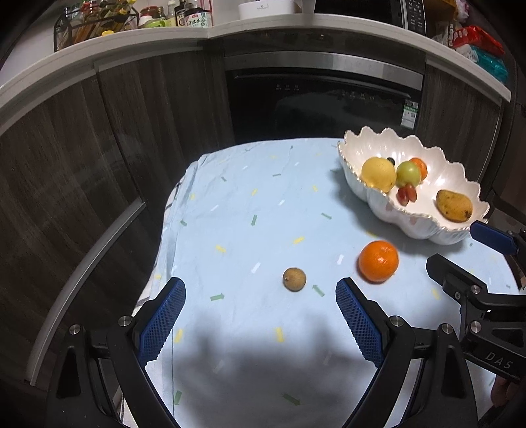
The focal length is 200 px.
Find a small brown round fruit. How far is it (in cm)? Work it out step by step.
Pixel: (295, 278)
Opposite edges: (282, 279), (306, 279)
Size in pixels = 306 - 282 = 24 px
Actual size ≈ 2.3 cm
Distance = focal length × actual size / size in pixels = 200 × 2.3 / 24 = 19.2 cm
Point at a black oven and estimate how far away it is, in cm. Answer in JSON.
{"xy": [280, 94], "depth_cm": 51.2}
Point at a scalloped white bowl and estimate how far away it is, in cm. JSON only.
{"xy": [420, 220], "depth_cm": 16.5}
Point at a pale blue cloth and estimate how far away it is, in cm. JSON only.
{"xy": [232, 367], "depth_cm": 14.1}
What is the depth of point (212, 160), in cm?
38.9
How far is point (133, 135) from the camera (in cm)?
35.2
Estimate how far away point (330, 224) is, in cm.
25.5
